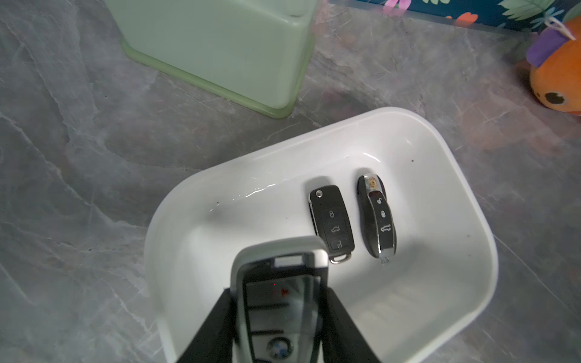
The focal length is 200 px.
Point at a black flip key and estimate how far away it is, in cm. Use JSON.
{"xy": [329, 216], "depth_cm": 19.2}
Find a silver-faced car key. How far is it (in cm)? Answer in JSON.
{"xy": [378, 228], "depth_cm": 19.4}
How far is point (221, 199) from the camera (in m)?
0.196
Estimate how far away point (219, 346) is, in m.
0.068
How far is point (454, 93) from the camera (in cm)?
27.7
